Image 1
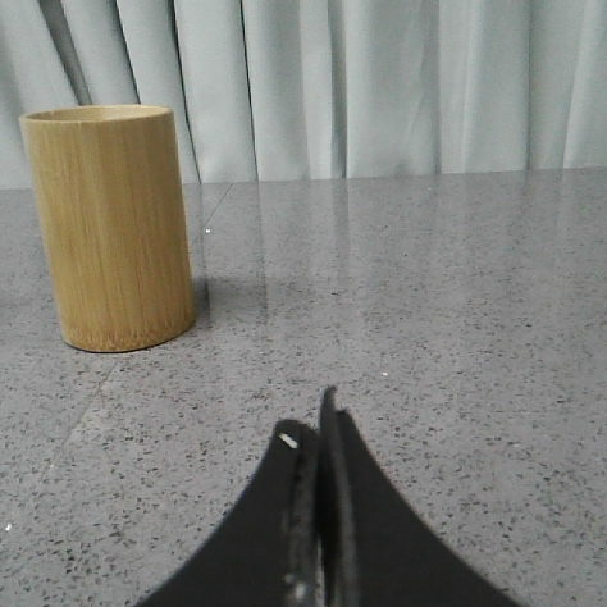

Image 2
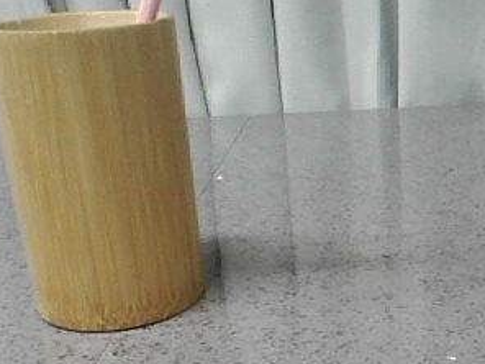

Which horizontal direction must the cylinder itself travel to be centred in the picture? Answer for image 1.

Right.

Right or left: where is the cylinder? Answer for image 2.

Left.

